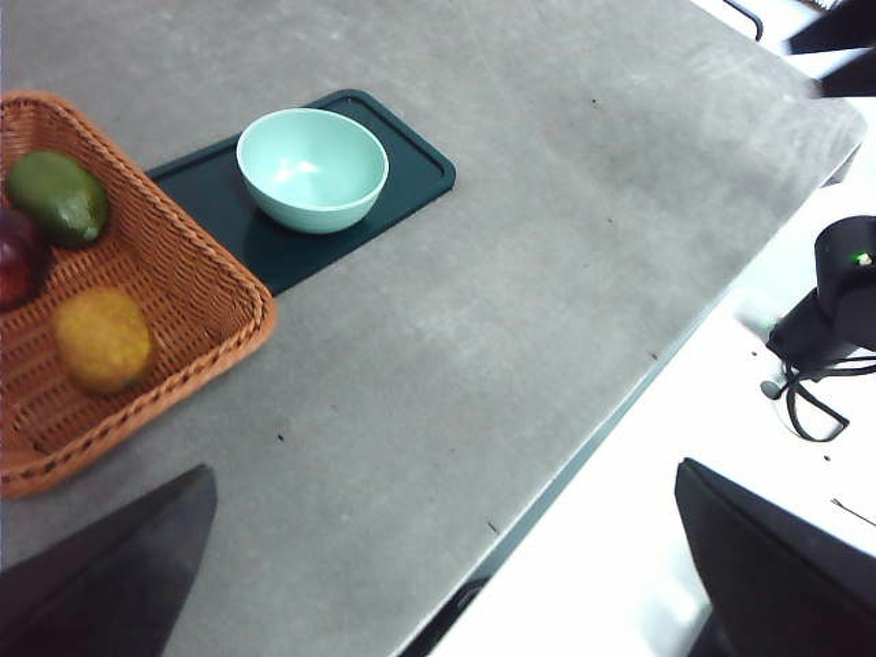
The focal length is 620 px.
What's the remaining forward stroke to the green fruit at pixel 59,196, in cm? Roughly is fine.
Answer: In the pointing direction, the distance still to close between the jaws and the green fruit at pixel 59,196 is 33 cm.
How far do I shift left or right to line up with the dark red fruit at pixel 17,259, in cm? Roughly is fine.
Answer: To be in line with the dark red fruit at pixel 17,259, the fingertips should slide 28 cm left.
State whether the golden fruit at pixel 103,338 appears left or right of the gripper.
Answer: Horizontally, the golden fruit at pixel 103,338 is offset from the gripper to the left.
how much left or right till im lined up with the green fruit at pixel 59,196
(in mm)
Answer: The lateral offset of the green fruit at pixel 59,196 from the gripper fingertips is 272 mm left.
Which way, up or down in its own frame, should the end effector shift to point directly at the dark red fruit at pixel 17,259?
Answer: To aim directly at the dark red fruit at pixel 17,259, the end effector must shift, in its own frame, down.
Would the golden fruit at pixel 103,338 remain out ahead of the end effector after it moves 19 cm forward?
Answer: yes
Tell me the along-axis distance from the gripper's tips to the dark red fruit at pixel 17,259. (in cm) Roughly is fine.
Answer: To be level with the dark red fruit at pixel 17,259, the gripper must still advance 29 cm.
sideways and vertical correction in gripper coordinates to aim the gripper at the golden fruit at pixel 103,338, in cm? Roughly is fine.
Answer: The sideways and vertical offset from the gripper's axis to the golden fruit at pixel 103,338 is 21 cm left and 7 cm down.
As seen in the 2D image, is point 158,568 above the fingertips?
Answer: No.
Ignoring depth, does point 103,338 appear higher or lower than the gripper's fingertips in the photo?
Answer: In the photo, point 103,338 appears higher than the gripper's fingertips.
